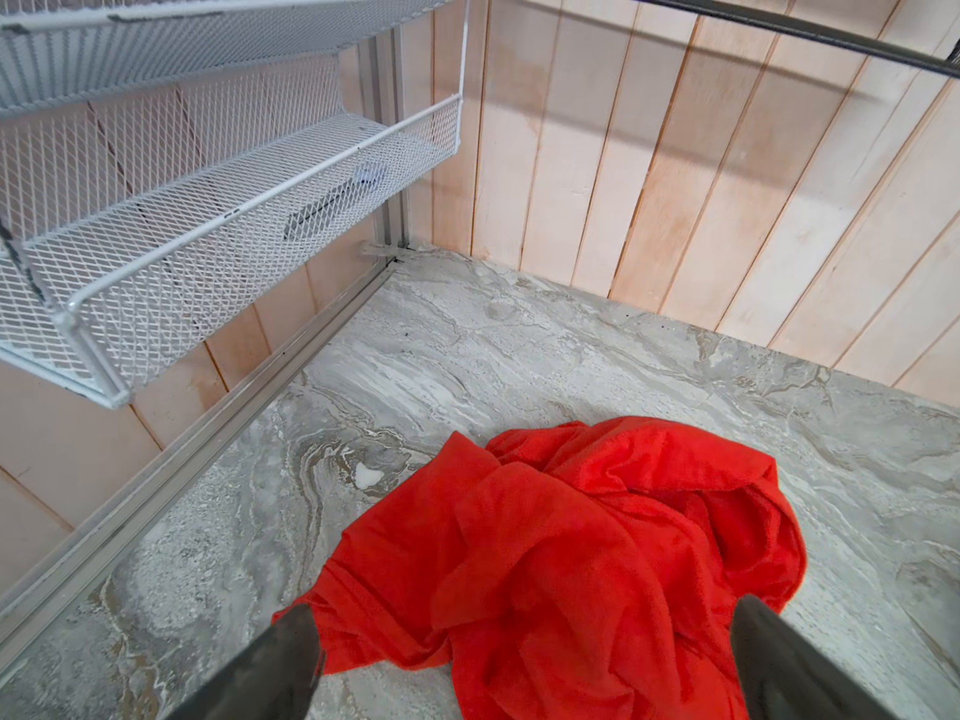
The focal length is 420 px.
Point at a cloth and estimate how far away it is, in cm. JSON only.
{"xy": [584, 535], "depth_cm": 20.1}
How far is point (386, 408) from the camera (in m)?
0.343
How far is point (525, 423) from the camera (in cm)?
35.2
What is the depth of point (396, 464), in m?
0.311
